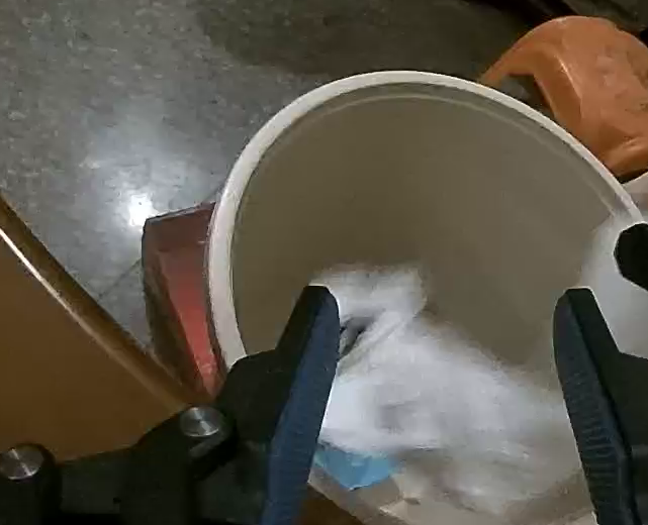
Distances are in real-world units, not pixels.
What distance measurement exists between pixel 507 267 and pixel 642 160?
348 mm

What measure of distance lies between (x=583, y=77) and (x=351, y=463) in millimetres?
515

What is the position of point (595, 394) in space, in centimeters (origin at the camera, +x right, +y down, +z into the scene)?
(4.2, 2.2, 9.0)

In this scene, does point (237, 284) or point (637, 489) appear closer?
point (637, 489)

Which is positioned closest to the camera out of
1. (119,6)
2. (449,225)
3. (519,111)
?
(519,111)

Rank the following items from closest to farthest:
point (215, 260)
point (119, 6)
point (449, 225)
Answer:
point (215, 260)
point (449, 225)
point (119, 6)

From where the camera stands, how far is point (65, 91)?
698 mm

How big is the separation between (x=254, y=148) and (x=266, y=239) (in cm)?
6.2

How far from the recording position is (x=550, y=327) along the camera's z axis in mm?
421

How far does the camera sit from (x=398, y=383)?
18.14 inches

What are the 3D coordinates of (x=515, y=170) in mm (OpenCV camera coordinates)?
(124, -59, 389)

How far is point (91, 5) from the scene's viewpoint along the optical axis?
75.8 centimetres

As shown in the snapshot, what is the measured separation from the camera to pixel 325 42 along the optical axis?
0.839 metres

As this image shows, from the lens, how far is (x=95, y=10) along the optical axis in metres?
0.755

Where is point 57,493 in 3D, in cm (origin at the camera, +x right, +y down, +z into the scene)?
(-3.8, 3.3, 7.8)

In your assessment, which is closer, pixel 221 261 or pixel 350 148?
pixel 221 261

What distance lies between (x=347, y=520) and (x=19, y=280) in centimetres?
11.1

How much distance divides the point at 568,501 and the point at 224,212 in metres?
0.221

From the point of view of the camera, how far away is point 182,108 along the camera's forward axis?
0.735m

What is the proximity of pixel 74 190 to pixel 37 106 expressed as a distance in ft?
0.404

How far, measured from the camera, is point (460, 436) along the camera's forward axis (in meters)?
0.443

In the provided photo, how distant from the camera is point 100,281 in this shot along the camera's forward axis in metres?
0.628
